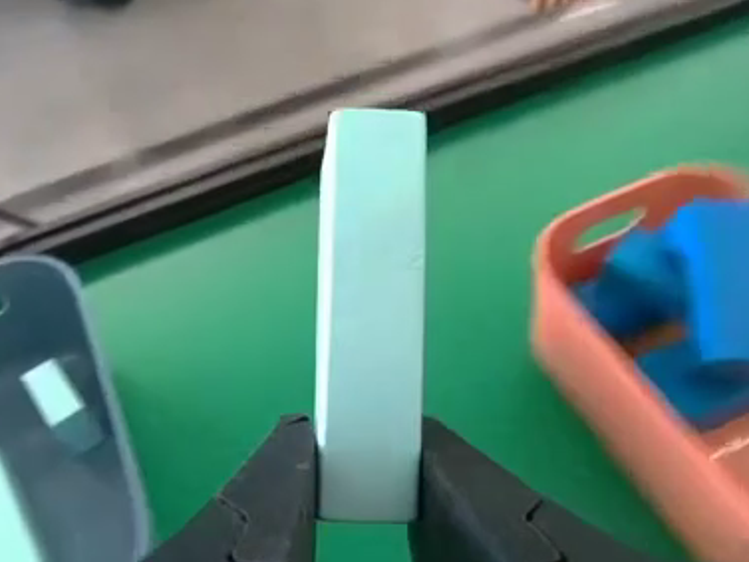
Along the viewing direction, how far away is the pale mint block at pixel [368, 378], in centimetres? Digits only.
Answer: 9.3
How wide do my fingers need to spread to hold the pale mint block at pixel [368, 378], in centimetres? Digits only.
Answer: 1.6
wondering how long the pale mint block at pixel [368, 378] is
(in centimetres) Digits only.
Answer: 6.2
